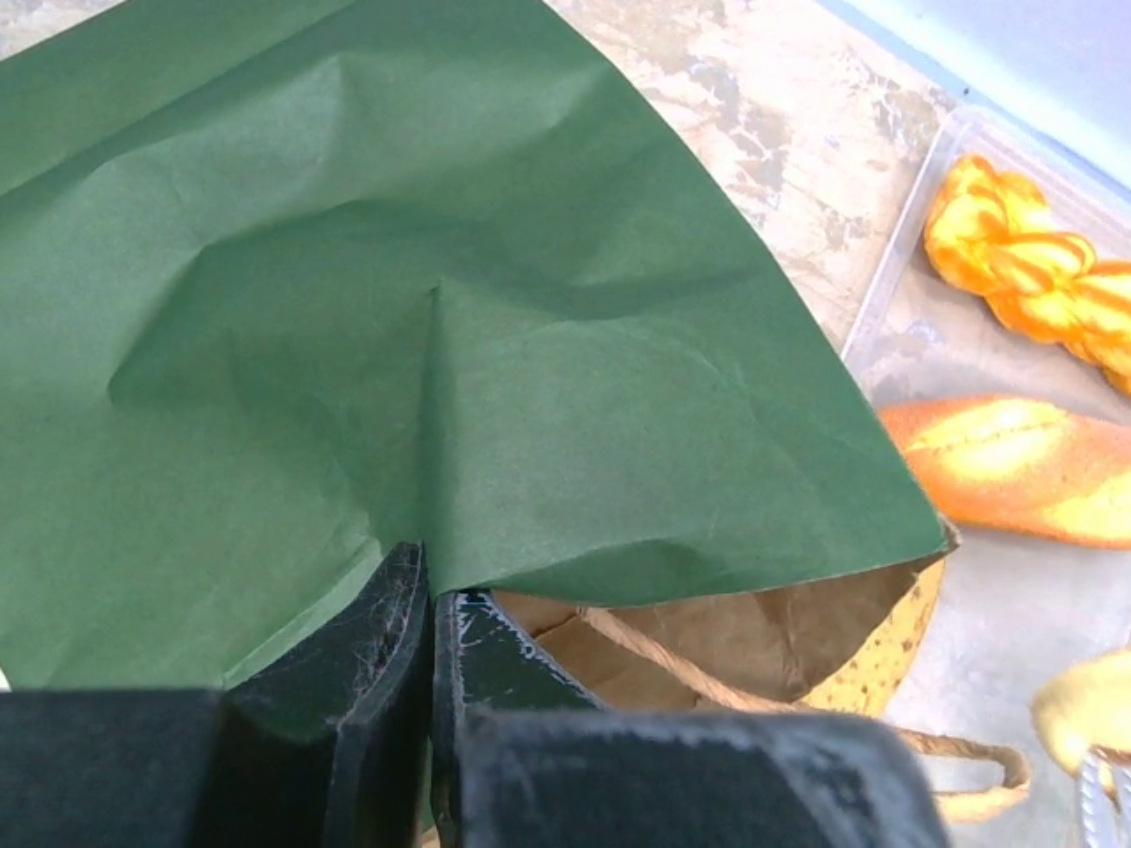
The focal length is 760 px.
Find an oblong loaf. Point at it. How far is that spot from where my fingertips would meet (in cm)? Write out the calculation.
Where the fingertips would meet: at (437, 555), depth ≈ 14.8 cm
Oblong loaf: at (1034, 469), depth ≈ 35.7 cm
Forward = object depth − fingertip depth = 35.7 − 14.8 = 20.9 cm
Right of the fingertips ≈ 27.2 cm
Down from the fingertips ≈ -0.6 cm
Distance = √(forward² + right² + down²) = √(20.9² + 27.2² + (-0.6)²) = 34.3 cm
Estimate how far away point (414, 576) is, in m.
0.12
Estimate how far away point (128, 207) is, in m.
0.23
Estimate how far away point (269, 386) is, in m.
0.19
